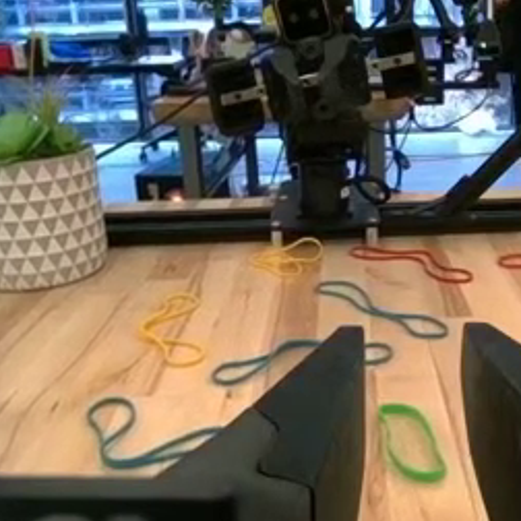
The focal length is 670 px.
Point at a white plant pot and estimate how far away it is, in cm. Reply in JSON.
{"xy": [29, 201], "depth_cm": 62.9}
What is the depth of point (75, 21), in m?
3.85
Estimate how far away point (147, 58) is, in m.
3.58
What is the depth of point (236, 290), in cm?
63.9
